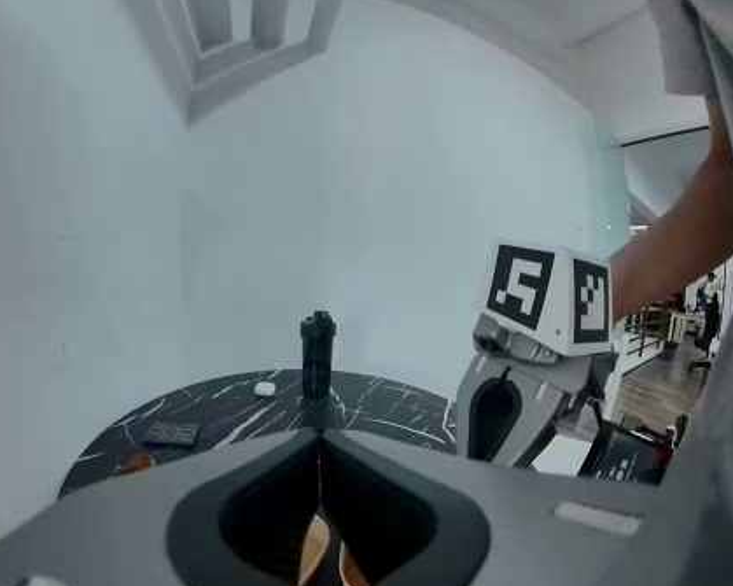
the black bottle @ (317, 352) distance from lens:
61 centimetres
dist the black bottle @ (317, 352) to the spot at (424, 345):
72 centimetres
farther from viewpoint the spot at (536, 237) vs the spot at (144, 418):
the spot at (536, 237)
